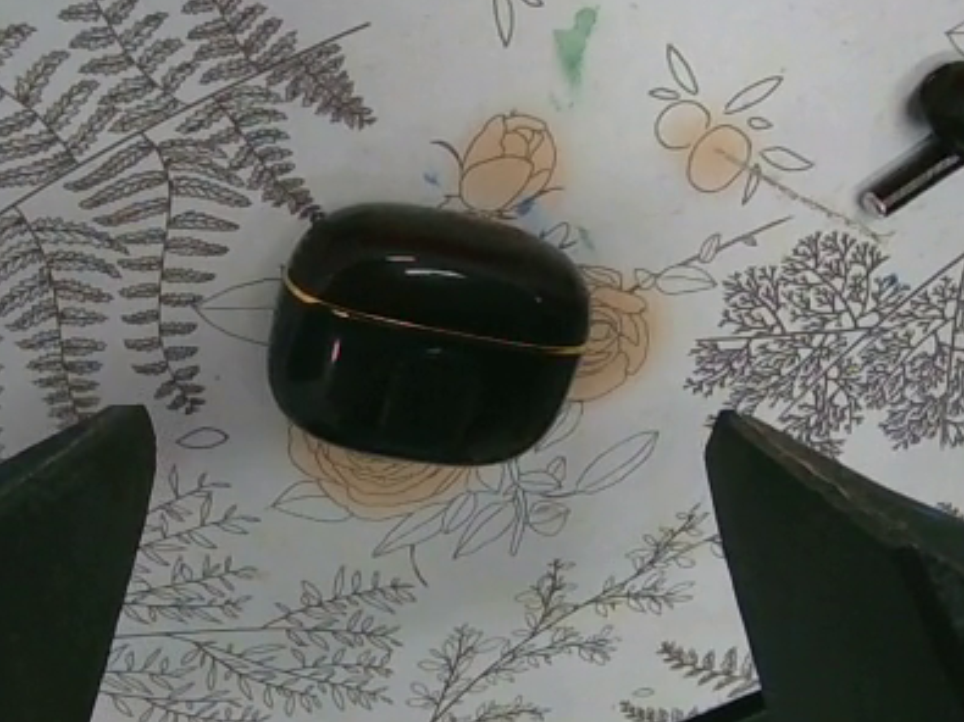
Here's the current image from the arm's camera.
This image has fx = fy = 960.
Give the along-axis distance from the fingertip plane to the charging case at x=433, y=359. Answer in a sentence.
In the pointing direction, the distance still to close between the jaws and the charging case is 0.5 inches.
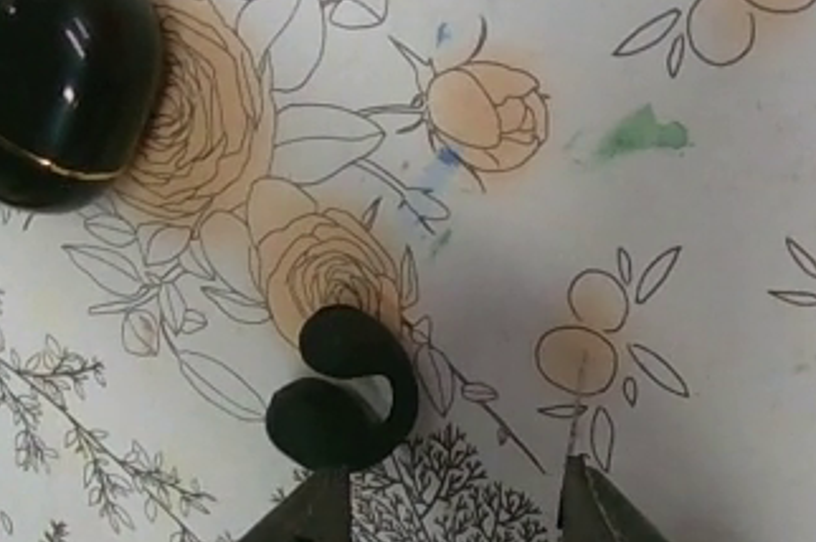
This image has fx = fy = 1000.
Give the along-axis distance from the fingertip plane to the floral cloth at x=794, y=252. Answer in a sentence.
In the pointing direction, the distance still to close between the jaws and the floral cloth at x=794, y=252 is 0.7 inches.
